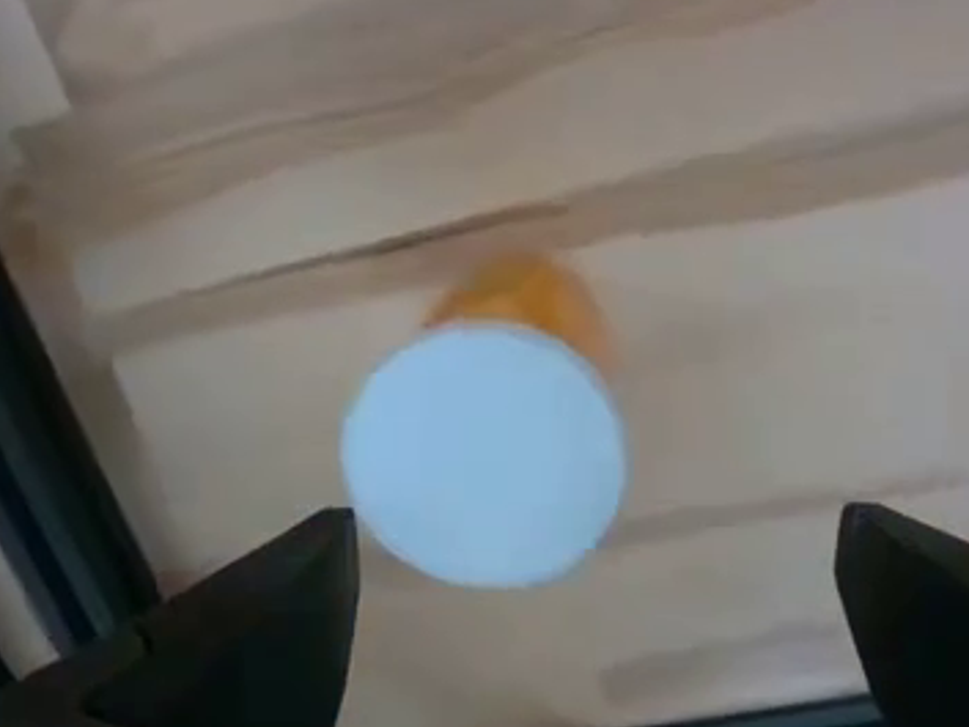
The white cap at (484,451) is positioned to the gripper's left.
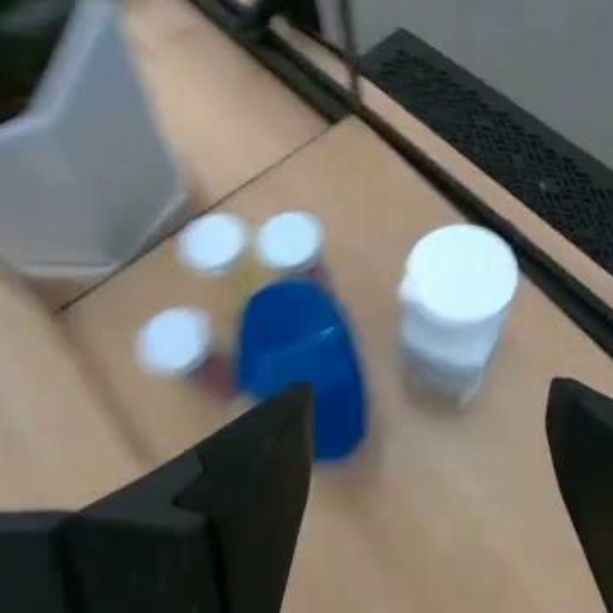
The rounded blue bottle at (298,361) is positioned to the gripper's left.
